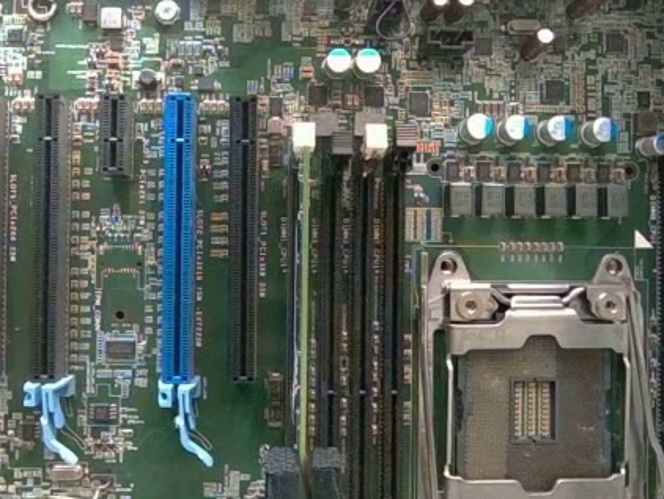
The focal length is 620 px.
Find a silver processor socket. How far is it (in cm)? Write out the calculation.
Pixel: (531, 395)
Edges: (418, 406), (651, 410)
Size in pixels = sqrt((651 - 418)^2 + (410 - 406)^2) = 233 px
True size: about 7.9 cm
Distance = focal length * true size / size in pixels = 620 * 7.9 / 233 = 21.0 cm
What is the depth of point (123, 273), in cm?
20.4
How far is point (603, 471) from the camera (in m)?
0.205
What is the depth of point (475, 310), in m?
0.202
